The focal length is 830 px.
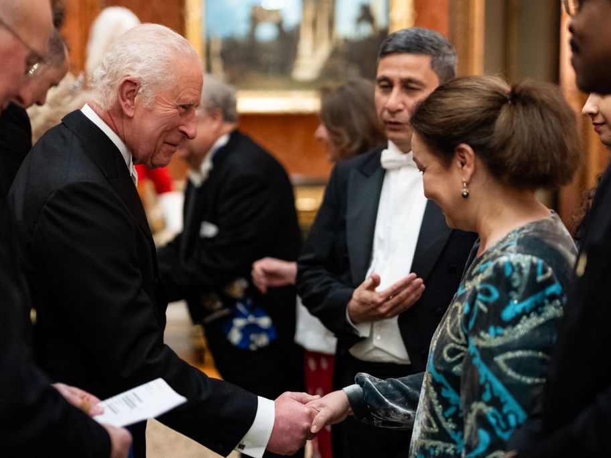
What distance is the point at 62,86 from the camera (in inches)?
152

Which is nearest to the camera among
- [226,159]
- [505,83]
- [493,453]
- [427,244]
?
[493,453]

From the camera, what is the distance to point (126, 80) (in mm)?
2389

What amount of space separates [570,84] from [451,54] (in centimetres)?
383

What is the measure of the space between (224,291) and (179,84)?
182 centimetres

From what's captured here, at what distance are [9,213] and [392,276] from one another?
1.62 metres

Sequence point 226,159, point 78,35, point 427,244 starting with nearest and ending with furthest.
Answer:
point 427,244 < point 226,159 < point 78,35

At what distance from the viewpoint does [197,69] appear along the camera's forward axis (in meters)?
2.53

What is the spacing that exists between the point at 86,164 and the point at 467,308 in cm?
111

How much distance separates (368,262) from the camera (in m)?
3.10

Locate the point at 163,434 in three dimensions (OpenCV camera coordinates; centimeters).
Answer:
(-98, 142, 570)

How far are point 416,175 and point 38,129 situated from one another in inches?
72.5

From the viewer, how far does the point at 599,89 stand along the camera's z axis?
1562 mm

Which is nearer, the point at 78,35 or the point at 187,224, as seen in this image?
the point at 187,224

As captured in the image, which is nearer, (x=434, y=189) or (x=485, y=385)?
(x=485, y=385)

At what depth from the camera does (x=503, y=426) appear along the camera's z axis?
1708 millimetres

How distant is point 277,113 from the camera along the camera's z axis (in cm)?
835

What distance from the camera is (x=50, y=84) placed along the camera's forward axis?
3055 millimetres

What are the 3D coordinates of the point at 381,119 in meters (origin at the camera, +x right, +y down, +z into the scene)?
(0.30, -0.44, 3.32)

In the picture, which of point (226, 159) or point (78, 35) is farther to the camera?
point (78, 35)

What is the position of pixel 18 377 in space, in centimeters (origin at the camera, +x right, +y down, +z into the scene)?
(-55, 28, 157)

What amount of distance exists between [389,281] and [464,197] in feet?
3.38

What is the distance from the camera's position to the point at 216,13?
809cm
